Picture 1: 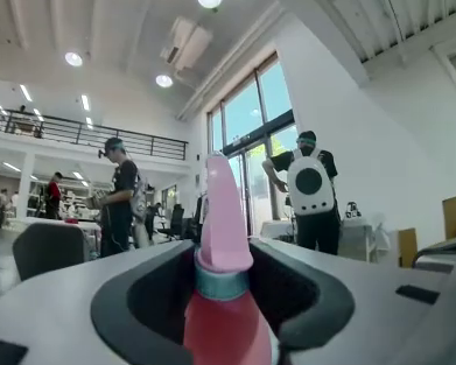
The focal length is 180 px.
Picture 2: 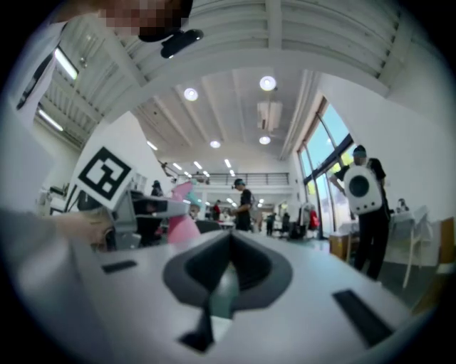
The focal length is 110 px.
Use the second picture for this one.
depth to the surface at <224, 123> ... 18.3 ft
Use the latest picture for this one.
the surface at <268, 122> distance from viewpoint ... 14.3 ft
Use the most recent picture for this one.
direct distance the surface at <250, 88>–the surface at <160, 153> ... 25.4 ft
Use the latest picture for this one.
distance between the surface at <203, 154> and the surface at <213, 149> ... 2.4 ft
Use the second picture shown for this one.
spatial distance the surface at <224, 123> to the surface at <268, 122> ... 8.1 ft
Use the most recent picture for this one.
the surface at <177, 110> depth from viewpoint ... 15.8 ft
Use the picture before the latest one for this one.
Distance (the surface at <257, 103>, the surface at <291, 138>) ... 4.6 ft
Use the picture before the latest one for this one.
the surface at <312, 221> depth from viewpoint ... 4.2 ft
